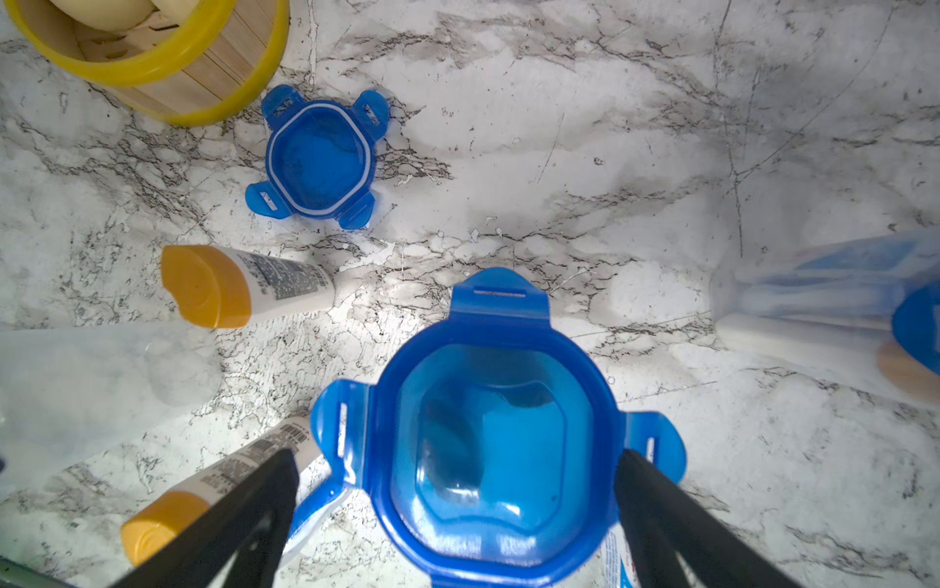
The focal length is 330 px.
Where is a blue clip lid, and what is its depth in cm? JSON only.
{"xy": [324, 135], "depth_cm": 26.6}
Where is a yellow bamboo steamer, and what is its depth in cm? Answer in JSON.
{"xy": [187, 72], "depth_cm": 22.4}
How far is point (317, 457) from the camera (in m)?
0.260
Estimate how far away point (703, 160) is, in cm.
25.1
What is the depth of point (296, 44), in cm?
27.2
